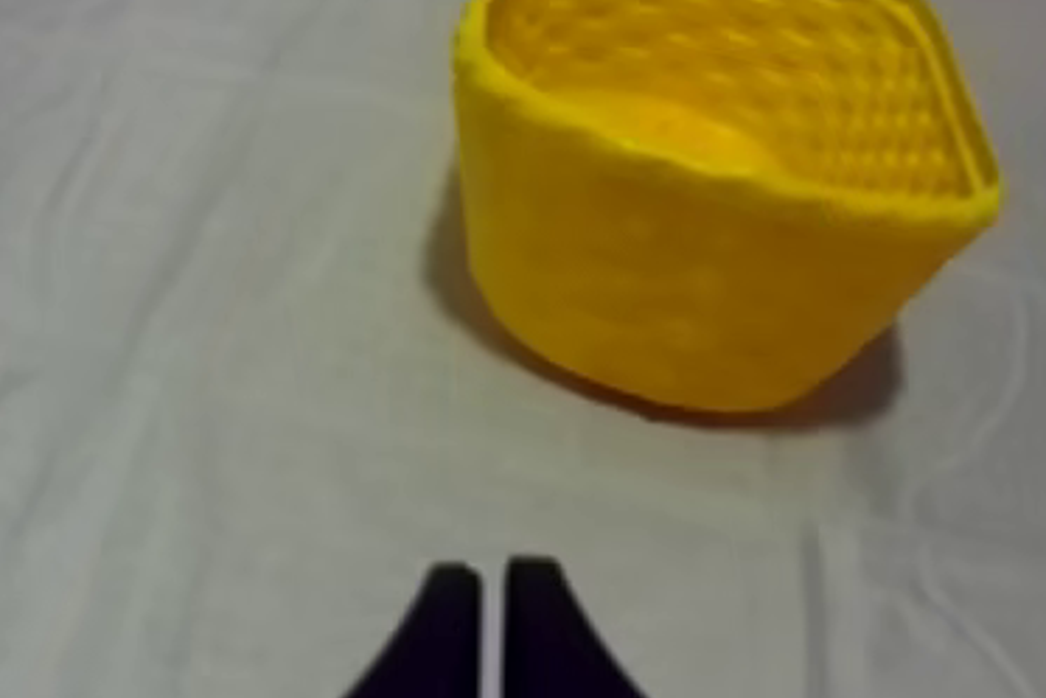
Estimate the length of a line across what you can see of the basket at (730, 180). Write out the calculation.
Actual span ≈ 15.6 cm
Opposite edges: (455, 60), (947, 257)
Apparent span = √((947 - 455)² + (257 - 60)²) = 530 px
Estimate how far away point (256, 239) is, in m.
0.39
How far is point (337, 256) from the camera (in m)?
0.39
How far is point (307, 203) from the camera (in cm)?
40.7
